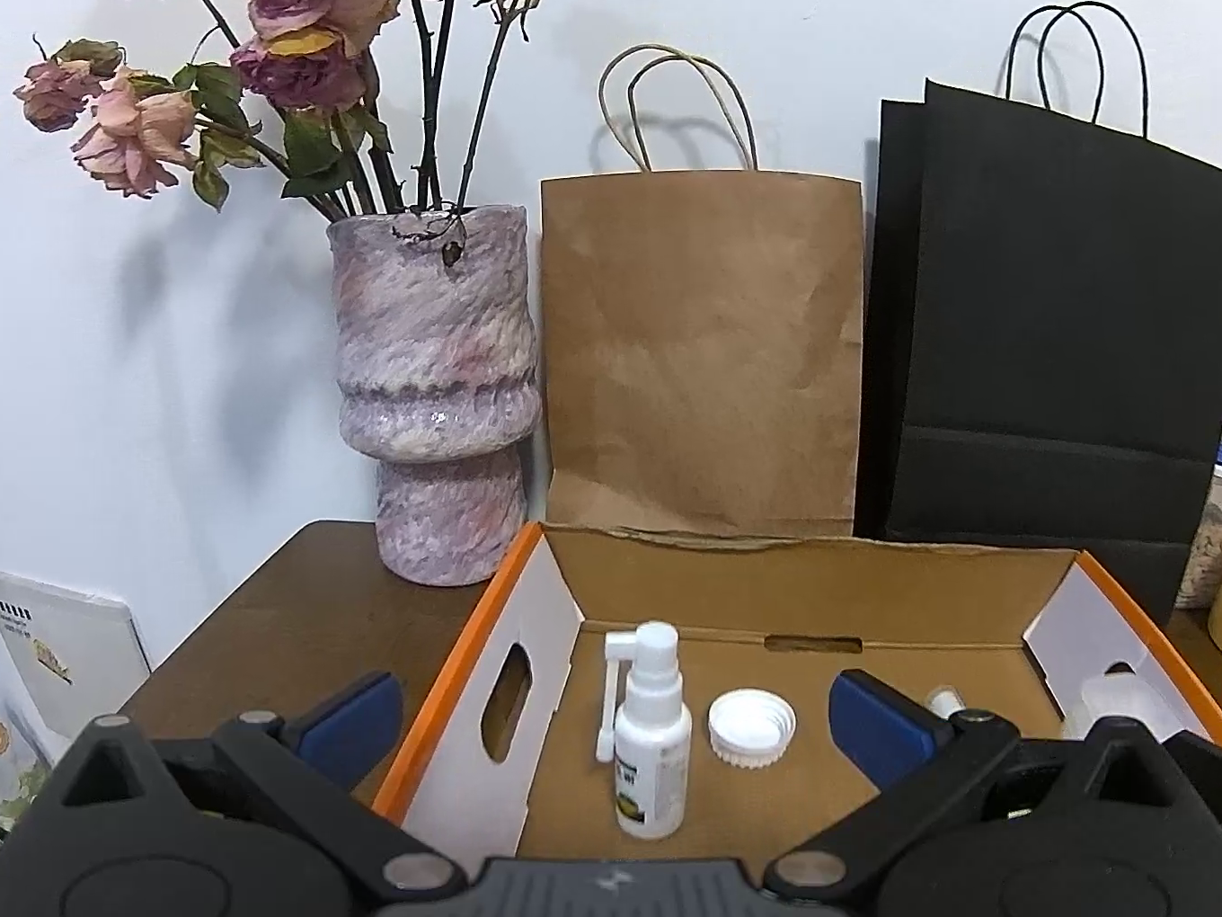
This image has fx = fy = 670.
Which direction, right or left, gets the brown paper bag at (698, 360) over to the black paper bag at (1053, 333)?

right

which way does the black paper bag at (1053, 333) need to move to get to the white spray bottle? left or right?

left

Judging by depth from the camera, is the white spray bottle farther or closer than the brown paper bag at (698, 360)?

closer

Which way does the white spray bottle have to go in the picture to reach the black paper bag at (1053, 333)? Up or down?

up

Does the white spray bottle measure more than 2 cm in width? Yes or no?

yes

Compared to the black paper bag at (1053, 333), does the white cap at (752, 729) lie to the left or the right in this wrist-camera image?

left

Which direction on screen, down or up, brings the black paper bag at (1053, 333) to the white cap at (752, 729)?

down

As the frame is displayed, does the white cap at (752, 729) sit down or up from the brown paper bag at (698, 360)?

down

